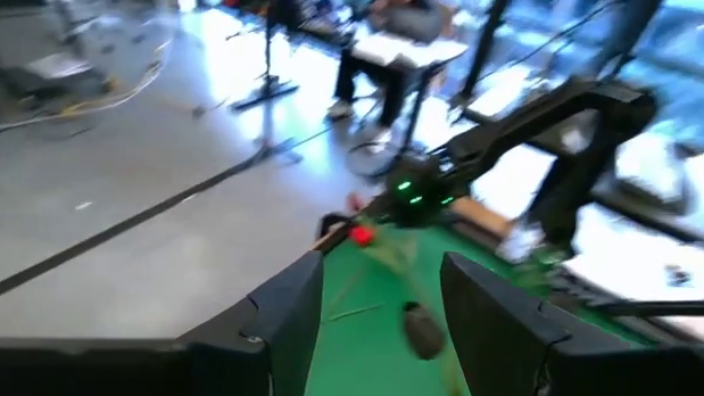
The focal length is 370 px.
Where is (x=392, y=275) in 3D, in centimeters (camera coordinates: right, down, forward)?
(8.0, 15.2, 71.8)

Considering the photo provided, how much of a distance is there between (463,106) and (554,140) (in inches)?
10.53

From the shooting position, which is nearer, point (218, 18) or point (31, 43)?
point (31, 43)

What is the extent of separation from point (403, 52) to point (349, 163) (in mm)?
808

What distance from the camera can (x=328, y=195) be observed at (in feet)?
7.292

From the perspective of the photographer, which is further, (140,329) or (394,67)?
(394,67)

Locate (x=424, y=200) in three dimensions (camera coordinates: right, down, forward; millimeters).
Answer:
(124, 5, 632)

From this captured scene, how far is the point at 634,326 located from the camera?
693 millimetres

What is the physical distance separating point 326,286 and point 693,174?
1184 millimetres

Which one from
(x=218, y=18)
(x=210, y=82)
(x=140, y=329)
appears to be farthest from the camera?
(x=218, y=18)

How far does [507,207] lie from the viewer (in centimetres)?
96.1

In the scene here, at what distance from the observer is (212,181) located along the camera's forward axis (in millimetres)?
2165

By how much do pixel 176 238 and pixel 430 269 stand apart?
1.450 metres

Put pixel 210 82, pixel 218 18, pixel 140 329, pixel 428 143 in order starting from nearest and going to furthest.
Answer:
pixel 140 329 → pixel 428 143 → pixel 210 82 → pixel 218 18

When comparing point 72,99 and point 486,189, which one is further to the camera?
point 72,99

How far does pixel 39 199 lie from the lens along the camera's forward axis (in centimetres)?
184.6

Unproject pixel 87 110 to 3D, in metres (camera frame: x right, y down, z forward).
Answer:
(-1.838, -0.603, 2.535)

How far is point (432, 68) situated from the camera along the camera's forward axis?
6.826 feet

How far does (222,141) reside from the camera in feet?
8.206

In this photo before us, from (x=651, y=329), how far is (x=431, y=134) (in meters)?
2.272

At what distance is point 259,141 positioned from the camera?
8.437 ft

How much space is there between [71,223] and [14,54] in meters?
1.923

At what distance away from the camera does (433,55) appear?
6.905 ft
